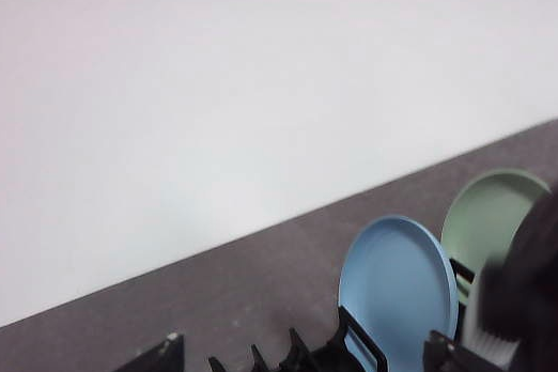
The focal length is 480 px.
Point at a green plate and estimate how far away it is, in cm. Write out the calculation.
Pixel: (487, 210)
Endpoints: (457, 260), (519, 170)
Size in pixels = √((519 − 457)² + (260 − 170)²) = 109 px
True size ≈ 13.4 cm
Depth = focal length × true size / size in pixels = 480 × 13.4 / 109 = 59.0 cm
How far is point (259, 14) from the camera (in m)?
0.747
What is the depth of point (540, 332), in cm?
24.3
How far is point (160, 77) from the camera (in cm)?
73.4
